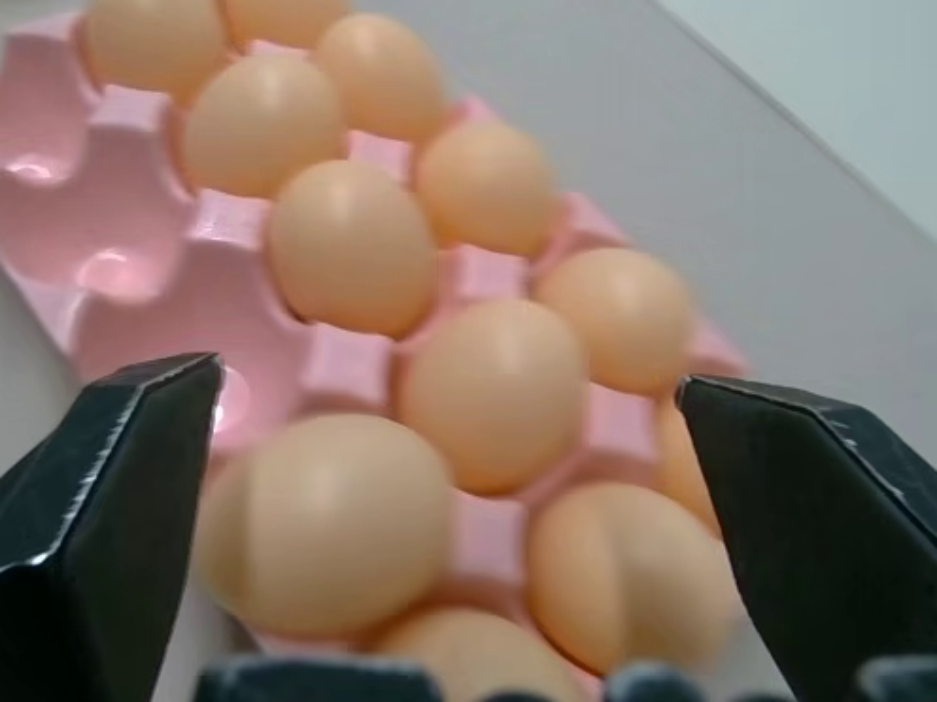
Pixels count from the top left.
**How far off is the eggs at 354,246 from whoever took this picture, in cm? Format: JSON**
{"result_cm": 16.5}

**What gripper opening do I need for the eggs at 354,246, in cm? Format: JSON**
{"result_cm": 4.2}

